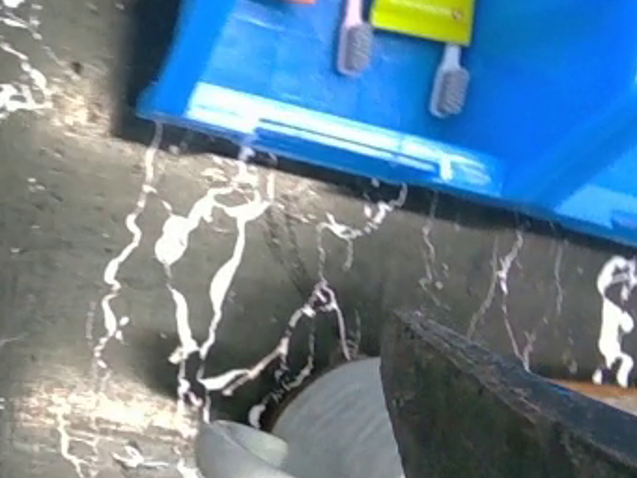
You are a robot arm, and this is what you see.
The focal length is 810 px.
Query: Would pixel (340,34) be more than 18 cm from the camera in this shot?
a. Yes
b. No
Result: a
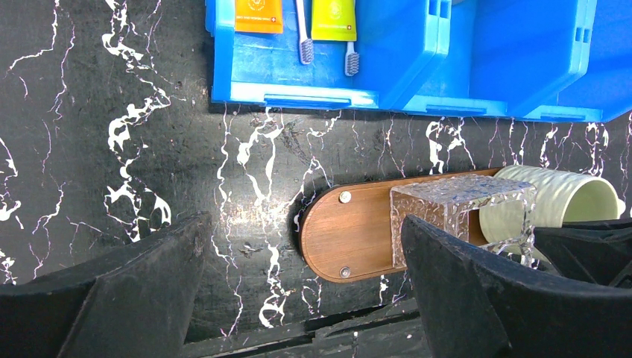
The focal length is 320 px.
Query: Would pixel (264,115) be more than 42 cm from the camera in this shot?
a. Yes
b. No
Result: b
